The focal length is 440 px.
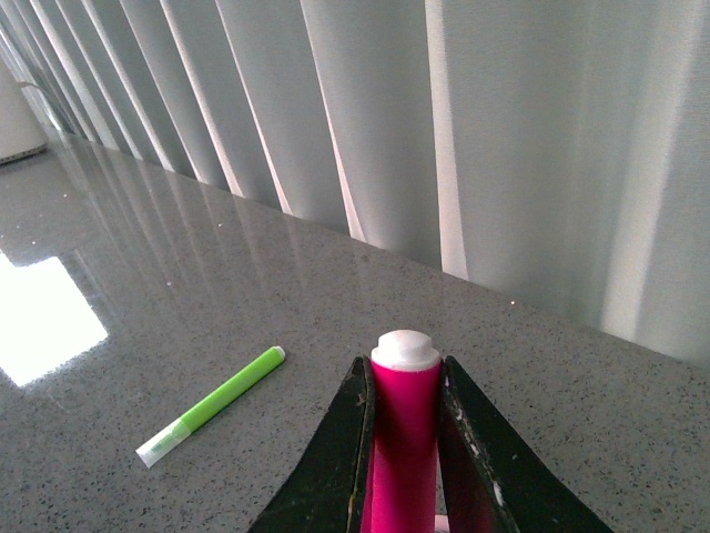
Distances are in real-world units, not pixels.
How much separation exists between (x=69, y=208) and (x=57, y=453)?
2.339 ft

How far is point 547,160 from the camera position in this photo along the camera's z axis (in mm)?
350

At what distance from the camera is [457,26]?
308 mm

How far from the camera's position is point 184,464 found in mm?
321

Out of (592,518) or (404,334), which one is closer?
(592,518)

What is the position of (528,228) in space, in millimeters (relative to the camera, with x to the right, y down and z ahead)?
(153, -39, 389)

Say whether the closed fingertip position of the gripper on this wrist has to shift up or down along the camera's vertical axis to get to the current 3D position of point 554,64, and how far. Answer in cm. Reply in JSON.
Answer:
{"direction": "up", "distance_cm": 16.9}

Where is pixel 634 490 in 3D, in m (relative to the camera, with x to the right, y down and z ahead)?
(0.160, 0.125, 0.250)

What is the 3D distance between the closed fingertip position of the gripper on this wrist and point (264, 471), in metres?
0.245

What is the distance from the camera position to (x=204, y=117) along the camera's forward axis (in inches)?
26.29

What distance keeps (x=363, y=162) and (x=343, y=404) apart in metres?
0.425

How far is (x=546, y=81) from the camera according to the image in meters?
0.317

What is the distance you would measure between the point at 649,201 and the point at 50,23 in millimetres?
1185

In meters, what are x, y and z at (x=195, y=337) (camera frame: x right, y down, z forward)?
(-0.161, 0.066, 0.446)

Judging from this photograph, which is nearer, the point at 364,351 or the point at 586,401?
the point at 586,401

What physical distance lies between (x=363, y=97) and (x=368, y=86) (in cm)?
1.2

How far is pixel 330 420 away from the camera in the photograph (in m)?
0.076

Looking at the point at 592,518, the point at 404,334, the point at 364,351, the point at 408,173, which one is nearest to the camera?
the point at 592,518

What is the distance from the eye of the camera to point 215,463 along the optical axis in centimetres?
31.7

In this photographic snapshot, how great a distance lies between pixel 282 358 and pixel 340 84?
10.61 inches

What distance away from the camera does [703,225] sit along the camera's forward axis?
0.264 m

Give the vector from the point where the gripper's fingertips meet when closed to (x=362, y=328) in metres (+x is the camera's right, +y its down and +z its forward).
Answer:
(-0.001, 0.030, 0.314)

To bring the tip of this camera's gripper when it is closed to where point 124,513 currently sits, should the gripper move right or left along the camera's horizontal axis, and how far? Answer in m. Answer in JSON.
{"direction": "left", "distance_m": 0.164}

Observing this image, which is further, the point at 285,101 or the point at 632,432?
the point at 285,101

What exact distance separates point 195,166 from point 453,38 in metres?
0.636

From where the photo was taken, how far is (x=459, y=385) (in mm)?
85

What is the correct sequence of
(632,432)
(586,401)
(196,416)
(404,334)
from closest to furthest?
(404,334) < (632,432) < (586,401) < (196,416)
